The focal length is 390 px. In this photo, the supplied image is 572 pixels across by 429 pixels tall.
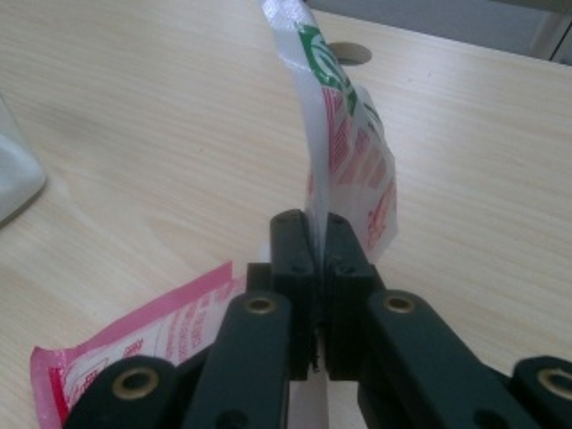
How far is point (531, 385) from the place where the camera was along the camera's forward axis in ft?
0.180

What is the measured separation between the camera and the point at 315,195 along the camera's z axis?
0.091 meters

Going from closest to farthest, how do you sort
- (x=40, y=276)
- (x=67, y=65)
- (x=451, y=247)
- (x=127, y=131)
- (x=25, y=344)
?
(x=25, y=344), (x=40, y=276), (x=451, y=247), (x=127, y=131), (x=67, y=65)

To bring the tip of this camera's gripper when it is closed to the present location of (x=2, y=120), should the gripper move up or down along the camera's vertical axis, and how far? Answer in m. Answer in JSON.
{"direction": "up", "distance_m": 0.058}

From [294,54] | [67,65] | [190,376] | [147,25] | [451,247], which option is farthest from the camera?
[147,25]

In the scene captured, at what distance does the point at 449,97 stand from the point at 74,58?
34.6 centimetres

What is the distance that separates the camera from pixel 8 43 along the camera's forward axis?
376 mm

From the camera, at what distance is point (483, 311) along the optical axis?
20.3 cm

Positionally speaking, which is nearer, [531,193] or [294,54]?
[294,54]

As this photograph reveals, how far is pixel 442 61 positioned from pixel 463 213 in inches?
7.85

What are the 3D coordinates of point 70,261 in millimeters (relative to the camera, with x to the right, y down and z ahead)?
(-120, 26, 211)

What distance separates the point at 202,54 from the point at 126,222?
0.214 meters

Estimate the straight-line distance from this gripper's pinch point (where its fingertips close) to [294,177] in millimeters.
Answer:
153

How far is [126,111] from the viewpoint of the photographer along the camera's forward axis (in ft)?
1.003

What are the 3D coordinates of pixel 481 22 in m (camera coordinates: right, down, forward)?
(1.008, -0.993, 2.038)

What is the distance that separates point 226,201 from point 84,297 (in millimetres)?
97

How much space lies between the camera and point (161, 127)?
293 millimetres

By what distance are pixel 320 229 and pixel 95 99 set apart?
29.7 cm

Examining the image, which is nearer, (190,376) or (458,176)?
(190,376)

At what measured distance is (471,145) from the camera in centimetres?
29.3

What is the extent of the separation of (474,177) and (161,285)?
0.704ft

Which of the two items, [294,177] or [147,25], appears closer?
[294,177]

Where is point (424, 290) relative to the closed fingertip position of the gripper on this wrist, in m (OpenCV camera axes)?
(0.070, 0.034, 0.097)

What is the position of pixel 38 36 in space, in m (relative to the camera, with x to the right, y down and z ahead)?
(-0.256, -0.184, 0.388)

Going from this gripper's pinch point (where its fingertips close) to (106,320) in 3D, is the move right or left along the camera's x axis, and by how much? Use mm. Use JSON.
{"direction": "left", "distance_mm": 94}

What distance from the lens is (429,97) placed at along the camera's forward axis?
0.336 metres

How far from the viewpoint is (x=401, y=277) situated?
8.45 inches
